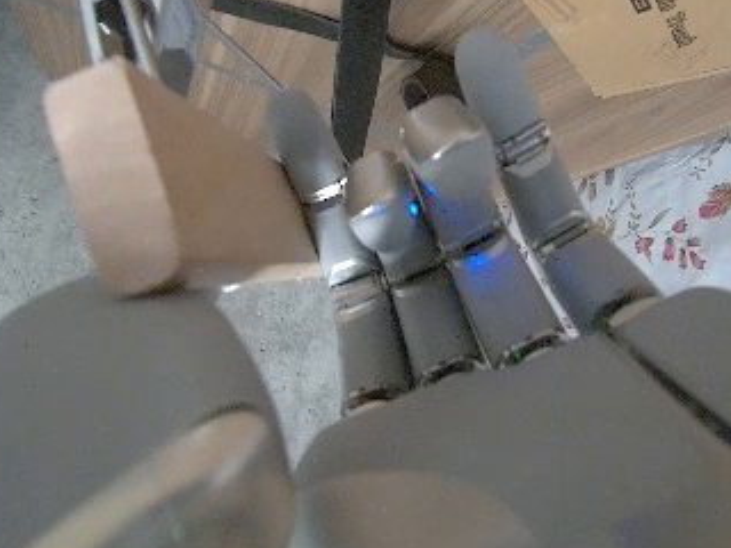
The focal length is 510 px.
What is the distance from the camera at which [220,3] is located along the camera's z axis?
49.6 cm

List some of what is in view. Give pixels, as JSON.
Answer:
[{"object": "hanger", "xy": [165, 176]}]

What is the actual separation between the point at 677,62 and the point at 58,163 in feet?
2.59

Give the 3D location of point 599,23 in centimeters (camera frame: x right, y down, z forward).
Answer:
(15.4, -15.1, 31.7)

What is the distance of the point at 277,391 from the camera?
33.91 inches

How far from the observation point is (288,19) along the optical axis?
49.8 cm

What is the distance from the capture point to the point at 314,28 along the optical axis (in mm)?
506

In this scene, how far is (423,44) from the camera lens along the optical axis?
1.634 ft

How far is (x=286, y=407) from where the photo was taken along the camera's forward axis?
865mm

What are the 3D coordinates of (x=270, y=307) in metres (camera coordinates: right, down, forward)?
(-0.156, 0.049, 0.866)

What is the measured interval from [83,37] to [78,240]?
0.894 feet

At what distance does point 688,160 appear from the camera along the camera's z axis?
0.59m

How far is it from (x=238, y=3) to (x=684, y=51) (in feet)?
1.28

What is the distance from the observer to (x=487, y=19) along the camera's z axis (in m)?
0.44
